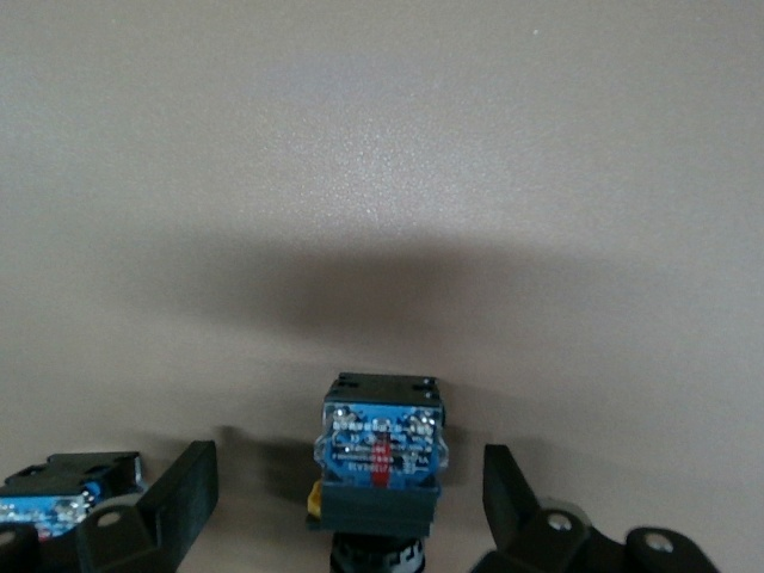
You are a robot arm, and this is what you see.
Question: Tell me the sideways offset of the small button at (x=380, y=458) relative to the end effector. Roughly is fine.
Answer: Right by 1 cm.

